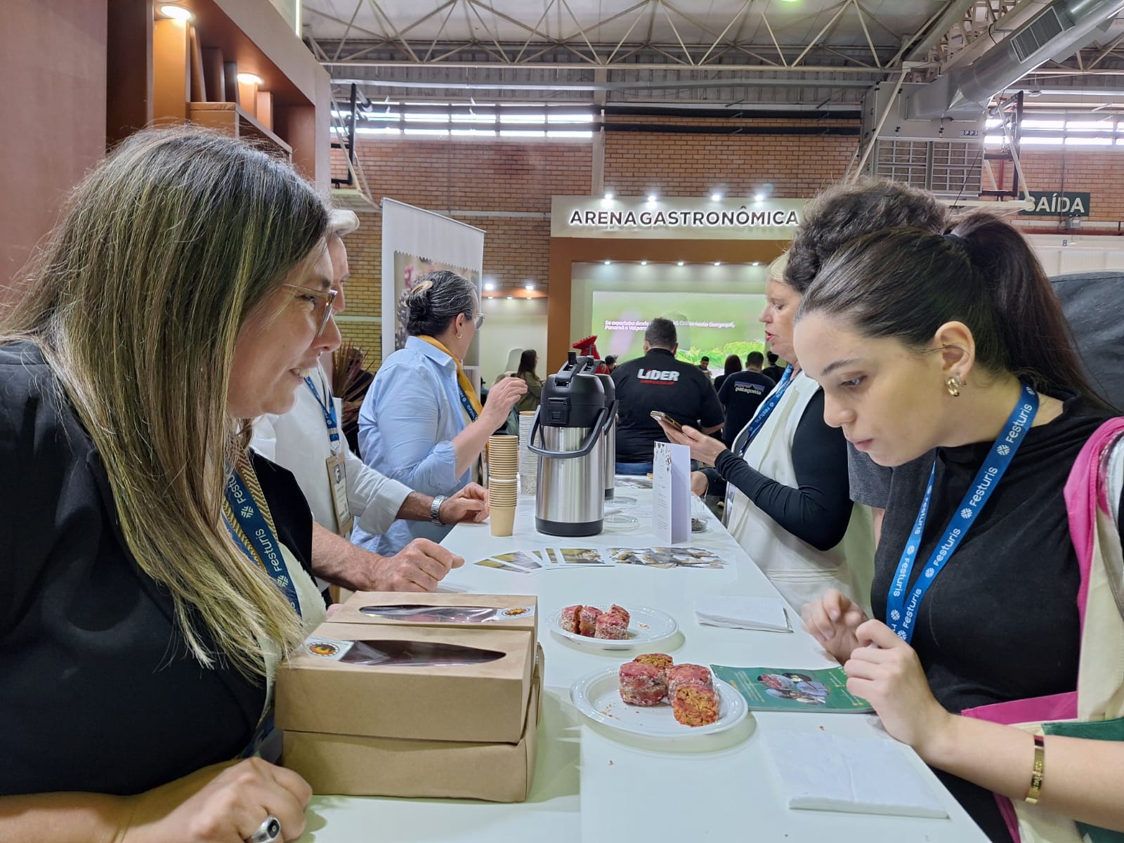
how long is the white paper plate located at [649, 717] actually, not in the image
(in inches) 6.8 in
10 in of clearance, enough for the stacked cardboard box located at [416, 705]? yes
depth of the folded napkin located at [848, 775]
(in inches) 29.7 in
